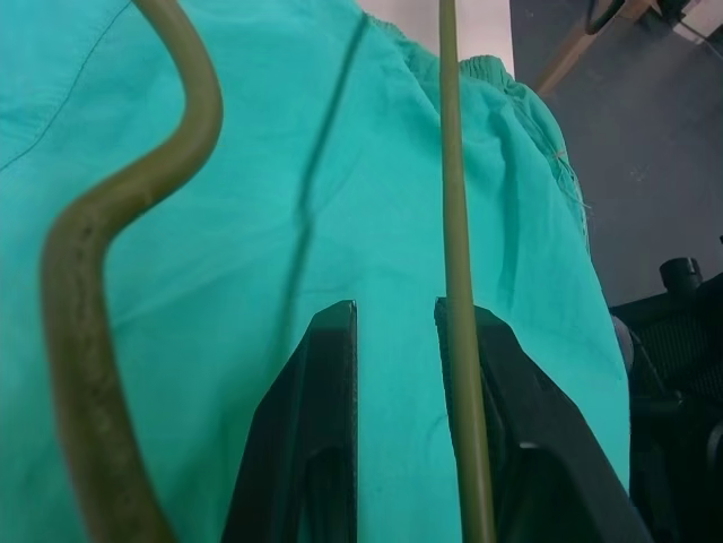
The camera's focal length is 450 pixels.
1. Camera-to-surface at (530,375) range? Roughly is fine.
Around 7cm.
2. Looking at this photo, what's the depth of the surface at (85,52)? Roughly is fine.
Around 15cm.
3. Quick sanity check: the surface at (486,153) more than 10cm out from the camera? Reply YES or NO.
YES.
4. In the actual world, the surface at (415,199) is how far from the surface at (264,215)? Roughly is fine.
Around 6cm.
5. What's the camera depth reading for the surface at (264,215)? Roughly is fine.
Around 15cm.
